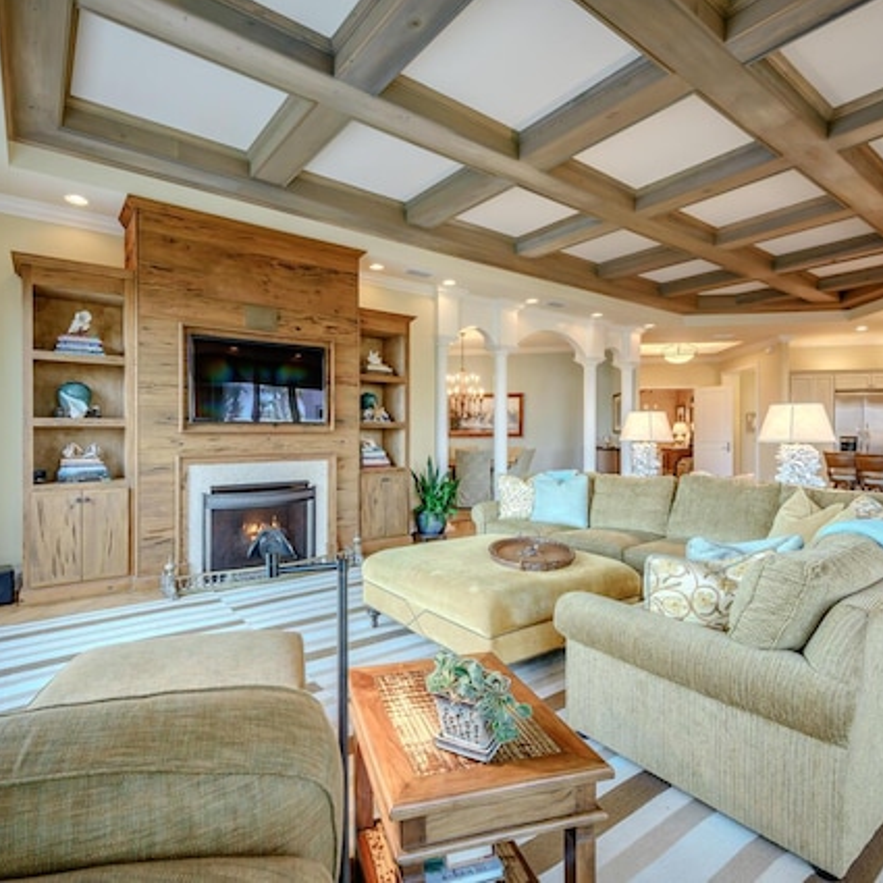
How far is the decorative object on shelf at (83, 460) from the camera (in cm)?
384.2
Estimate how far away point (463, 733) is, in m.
1.214
